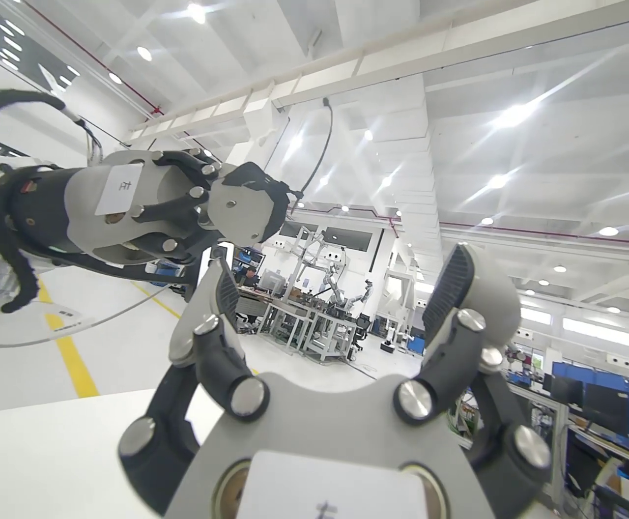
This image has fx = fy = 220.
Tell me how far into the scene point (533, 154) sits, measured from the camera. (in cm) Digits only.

385.7

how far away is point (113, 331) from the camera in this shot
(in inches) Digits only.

87.4

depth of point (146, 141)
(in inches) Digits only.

240.6

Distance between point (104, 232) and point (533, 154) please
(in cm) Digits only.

544.9

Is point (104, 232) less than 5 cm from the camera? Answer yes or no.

No.

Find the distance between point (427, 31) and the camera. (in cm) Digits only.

299.4

